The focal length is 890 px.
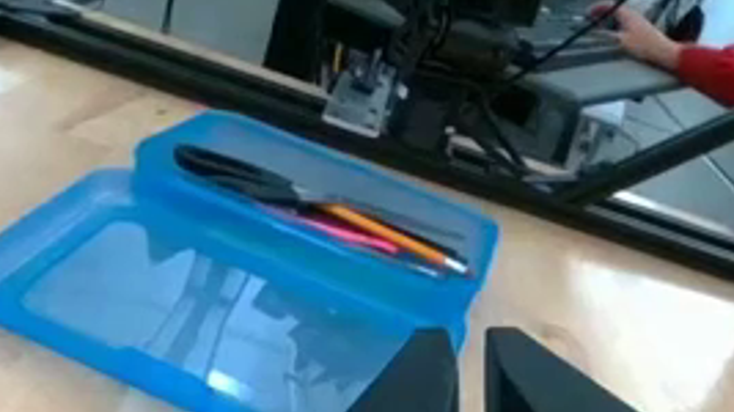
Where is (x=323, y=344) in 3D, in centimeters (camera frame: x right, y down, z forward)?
(-2.2, 7.1, 45.6)

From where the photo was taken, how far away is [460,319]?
49.0cm

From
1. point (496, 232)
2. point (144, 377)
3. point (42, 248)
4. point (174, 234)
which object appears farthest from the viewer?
point (496, 232)

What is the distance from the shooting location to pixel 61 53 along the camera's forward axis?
2.512ft

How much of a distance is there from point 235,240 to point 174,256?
3.4 centimetres

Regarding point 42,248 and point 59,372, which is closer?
point 59,372

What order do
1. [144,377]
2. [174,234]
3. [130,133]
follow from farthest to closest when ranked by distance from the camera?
[130,133] > [174,234] > [144,377]

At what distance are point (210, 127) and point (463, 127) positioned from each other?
0.279m

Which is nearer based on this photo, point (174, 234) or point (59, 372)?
point (59, 372)

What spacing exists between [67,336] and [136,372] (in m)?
0.034

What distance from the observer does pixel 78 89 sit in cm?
70.0

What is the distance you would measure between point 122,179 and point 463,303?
0.204 metres

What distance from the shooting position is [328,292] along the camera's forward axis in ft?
1.613

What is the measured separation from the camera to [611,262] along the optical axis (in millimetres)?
719

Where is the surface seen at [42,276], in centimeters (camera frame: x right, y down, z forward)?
(-15.7, 3.4, 43.4)

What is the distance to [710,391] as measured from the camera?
22.05 inches

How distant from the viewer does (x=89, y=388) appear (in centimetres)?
37.4

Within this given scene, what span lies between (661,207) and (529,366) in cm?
77.9

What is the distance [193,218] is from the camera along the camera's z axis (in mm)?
501

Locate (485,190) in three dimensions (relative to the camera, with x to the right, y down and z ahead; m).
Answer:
(0.101, -0.013, 0.765)

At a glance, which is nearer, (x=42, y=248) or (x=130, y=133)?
(x=42, y=248)

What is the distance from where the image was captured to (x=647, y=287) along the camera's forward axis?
2.267 feet

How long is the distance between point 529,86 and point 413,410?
923 mm
